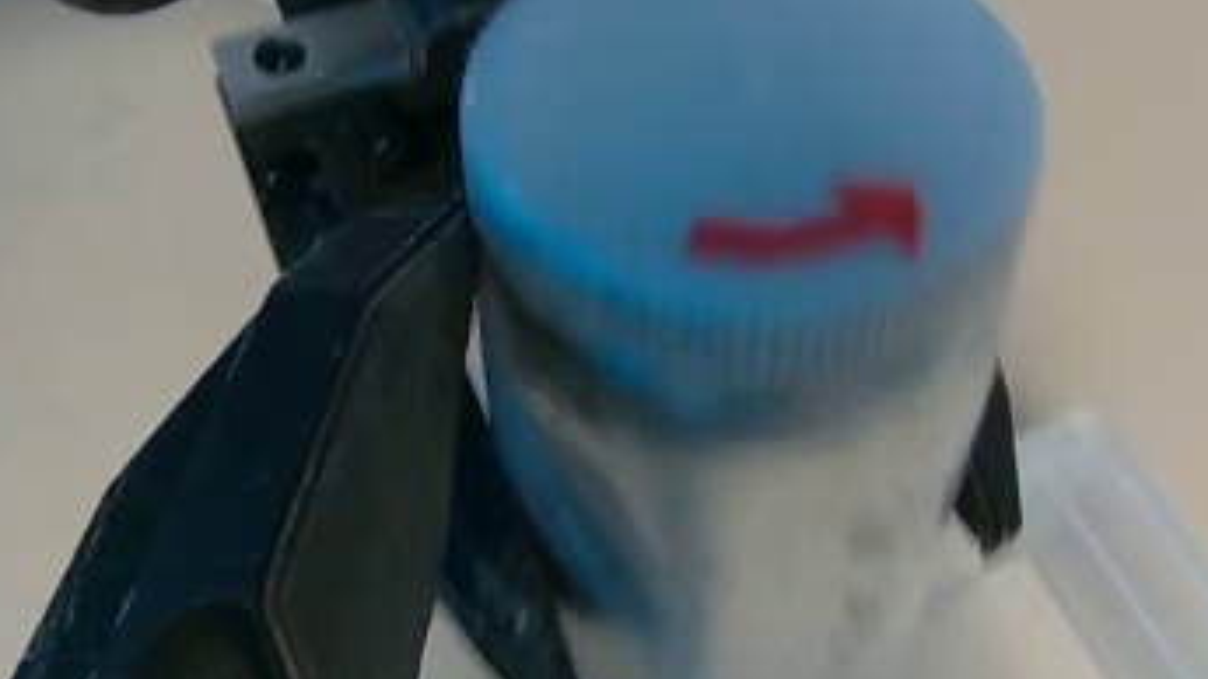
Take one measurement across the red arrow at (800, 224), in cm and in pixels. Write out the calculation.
Real size ~ 1.9 cm
Edges: (690, 230), (921, 218)
Size in the image = sqrt((921 - 690)**2 + (230 - 218)**2) = 231 px
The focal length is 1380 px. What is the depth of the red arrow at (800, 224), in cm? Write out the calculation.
Depth = focal length * real size / size in the image = 1380 * 1.9 / 231 = 11.4 cm
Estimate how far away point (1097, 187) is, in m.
0.327
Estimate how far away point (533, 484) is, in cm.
14.2
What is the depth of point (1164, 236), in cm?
31.8
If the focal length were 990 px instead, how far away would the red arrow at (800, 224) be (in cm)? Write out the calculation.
Depth = focal length * real size / size in the image = 990 * 1.9 / 231 = 8.1 cm
